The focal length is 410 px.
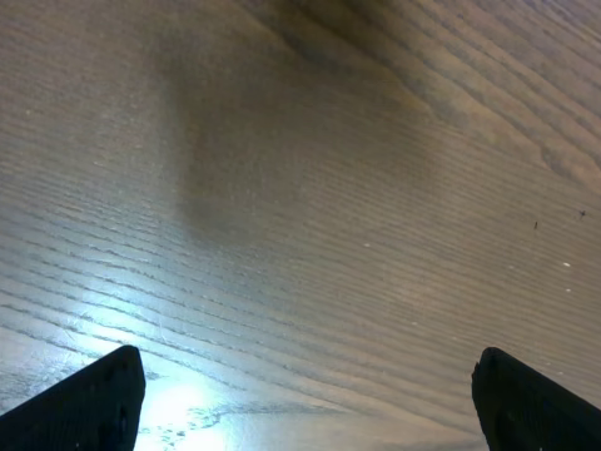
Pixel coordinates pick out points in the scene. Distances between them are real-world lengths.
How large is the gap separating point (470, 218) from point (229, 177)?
0.146 metres

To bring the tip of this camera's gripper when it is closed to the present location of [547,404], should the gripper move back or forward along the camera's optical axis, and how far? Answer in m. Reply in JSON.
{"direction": "back", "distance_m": 0.028}

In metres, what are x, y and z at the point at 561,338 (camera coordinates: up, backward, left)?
(-0.077, -0.273, -0.179)

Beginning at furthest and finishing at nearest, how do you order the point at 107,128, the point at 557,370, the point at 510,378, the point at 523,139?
the point at 557,370
the point at 523,139
the point at 107,128
the point at 510,378

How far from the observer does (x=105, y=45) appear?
19.1cm

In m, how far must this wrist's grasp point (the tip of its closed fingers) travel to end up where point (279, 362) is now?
0.139

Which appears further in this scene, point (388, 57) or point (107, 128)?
point (388, 57)

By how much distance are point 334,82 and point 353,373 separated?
6.54 inches

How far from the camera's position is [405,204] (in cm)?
23.6

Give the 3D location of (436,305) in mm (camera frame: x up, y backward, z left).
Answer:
(-49, -247, -83)

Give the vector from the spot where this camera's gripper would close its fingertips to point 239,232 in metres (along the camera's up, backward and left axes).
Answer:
(0.030, -0.120, 0.032)

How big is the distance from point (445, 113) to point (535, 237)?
0.102m

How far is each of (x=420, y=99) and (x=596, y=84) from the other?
0.130 m

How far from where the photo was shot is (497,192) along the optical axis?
25.0cm

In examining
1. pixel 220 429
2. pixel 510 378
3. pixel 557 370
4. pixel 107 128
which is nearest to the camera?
pixel 510 378

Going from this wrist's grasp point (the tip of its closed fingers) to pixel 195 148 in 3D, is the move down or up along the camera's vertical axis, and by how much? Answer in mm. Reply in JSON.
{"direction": "up", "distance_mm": 73}

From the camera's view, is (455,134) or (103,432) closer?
(103,432)

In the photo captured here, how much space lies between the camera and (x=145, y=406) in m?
0.212

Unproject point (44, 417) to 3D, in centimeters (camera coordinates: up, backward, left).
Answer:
(-3.0, -6.3, 4.0)

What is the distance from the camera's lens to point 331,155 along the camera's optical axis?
0.223 m

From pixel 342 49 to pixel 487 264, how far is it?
0.157 m

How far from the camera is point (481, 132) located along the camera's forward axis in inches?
9.58

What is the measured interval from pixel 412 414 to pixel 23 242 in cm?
23.5

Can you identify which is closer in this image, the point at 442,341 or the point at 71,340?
the point at 71,340

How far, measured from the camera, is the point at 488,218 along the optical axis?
0.250 meters

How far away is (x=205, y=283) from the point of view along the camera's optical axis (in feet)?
0.699

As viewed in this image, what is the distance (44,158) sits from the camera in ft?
0.623
